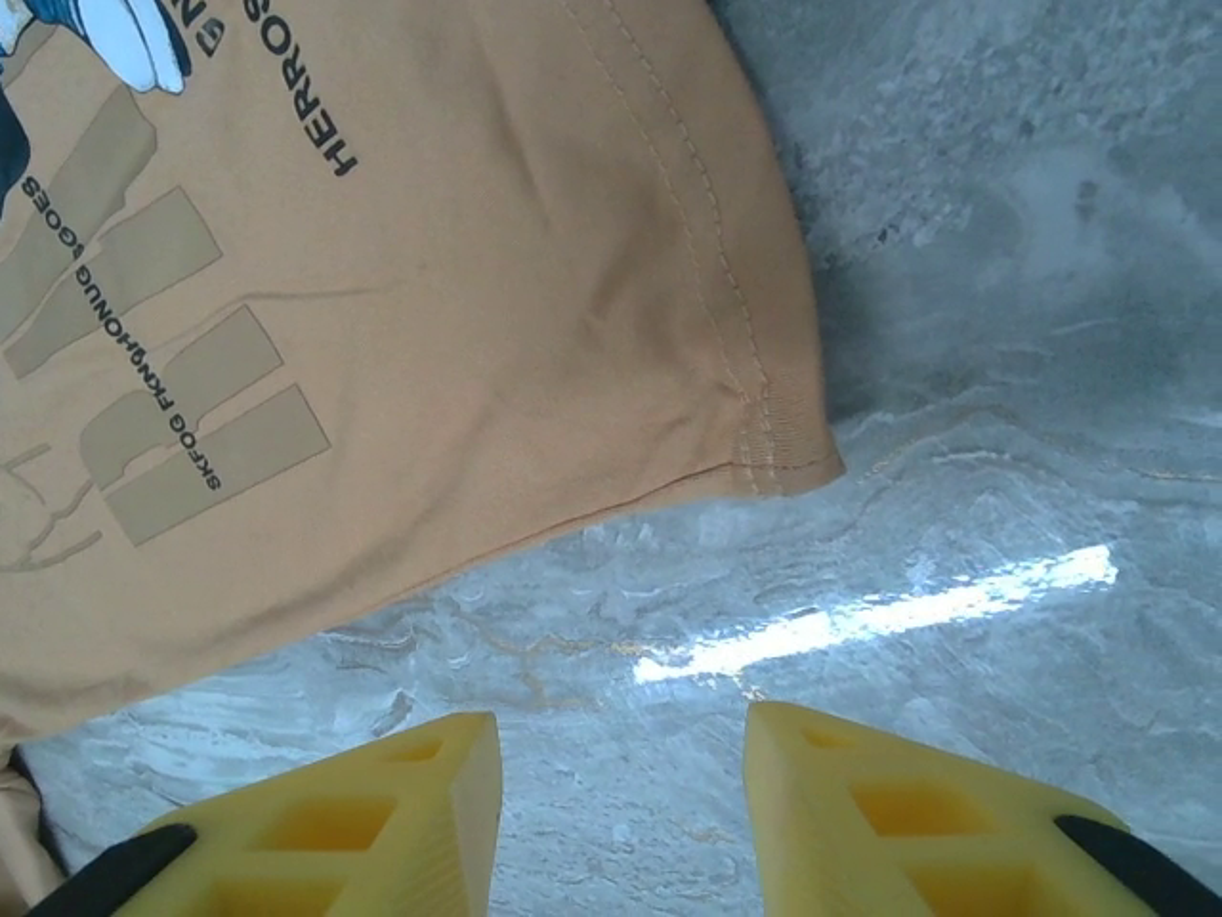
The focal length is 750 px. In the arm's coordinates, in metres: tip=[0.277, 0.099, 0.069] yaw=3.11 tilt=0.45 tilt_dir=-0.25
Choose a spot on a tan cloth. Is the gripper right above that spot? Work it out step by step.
Tan cloth: at (413, 297)
Going straight down, the gripper lands at: (748, 550)
Error right in the picture: about -0.070 m
Error up in the picture: about 0.046 m
Picture right, in the arm's axes = (cos(yaw), sin(yaw)) = (cos(3.11), sin(3.11)) = (-1.000, 0.032)
Picture up, in the arm's axes = (-sin(yaw), cos(yaw)) = (-0.032, -1.000)
Move = error right * picture right + error up * picture up = -0.070 * (-1.000, 0.032) + 0.046 * (-0.032, -1.000) = (0.069, -0.048) m
Goal = tip + move = (0.277, 0.099) + (0.069, -0.048) = (0.346, 0.051) m
Distance to move = sqrt(0.069^2 + (-0.048)^2) = 0.084 m
Lined up (within 0.02 m)? 0.084 >= 0.02, so no
